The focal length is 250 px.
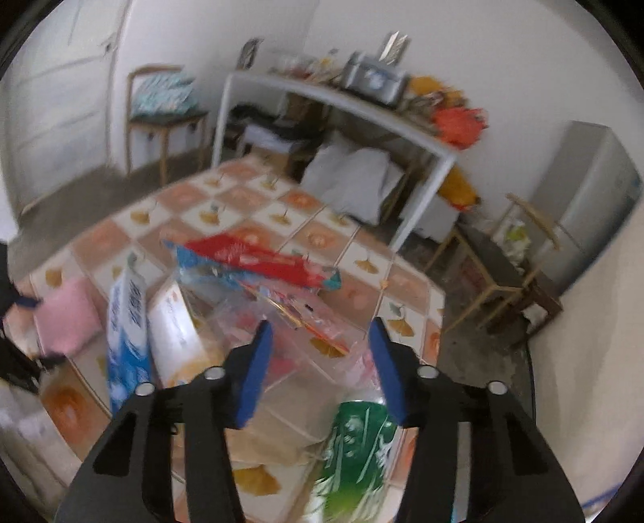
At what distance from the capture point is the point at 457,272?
1.349 m

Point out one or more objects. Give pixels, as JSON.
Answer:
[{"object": "green-labelled clear plastic bottle", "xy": [354, 450]}, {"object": "crumpled clear plastic container", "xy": [305, 342]}]

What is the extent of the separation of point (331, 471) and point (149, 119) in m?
1.517

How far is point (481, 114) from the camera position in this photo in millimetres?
837

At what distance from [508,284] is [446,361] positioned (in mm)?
452

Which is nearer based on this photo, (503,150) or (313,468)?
(313,468)

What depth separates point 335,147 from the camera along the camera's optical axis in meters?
1.304

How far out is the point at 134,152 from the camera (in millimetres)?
1131

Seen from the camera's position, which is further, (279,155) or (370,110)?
(279,155)

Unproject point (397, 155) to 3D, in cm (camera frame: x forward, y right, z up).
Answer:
(157.0, 55.3, 78.2)

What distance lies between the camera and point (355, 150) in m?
1.392

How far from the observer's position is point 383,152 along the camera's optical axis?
4.441 feet

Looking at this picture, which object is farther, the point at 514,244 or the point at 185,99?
the point at 514,244

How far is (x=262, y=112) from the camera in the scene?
1.177 metres

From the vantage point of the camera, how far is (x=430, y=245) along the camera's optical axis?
1.652m

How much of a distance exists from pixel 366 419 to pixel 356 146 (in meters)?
1.531

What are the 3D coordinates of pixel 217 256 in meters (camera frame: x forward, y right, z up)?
(0.300, -0.129, 0.012)

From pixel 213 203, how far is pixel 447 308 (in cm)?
125.3
